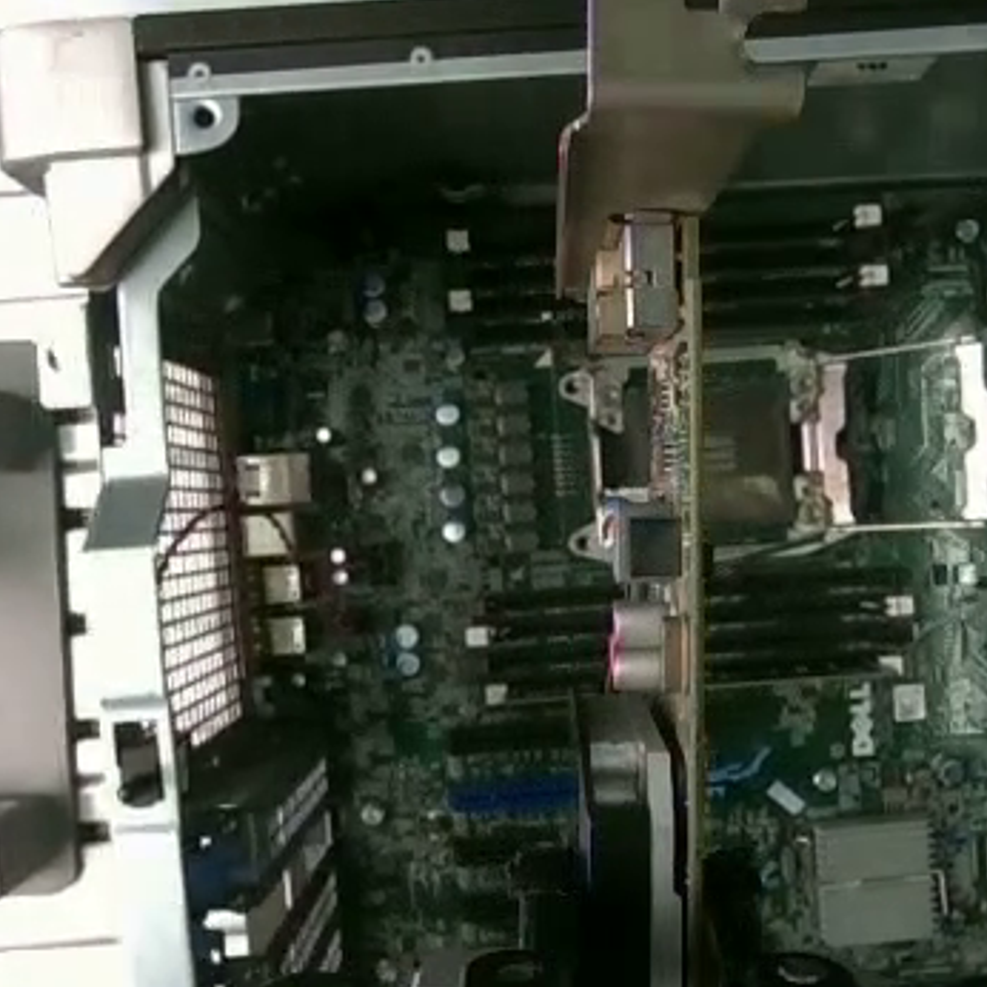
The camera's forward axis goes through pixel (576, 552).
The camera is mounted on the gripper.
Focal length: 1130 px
I need the 3D location of the silver bracket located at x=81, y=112 in the camera's coordinate frame (x right, y down, z forward). What is it in centimetres?
(-11.0, -9.8, 24.9)
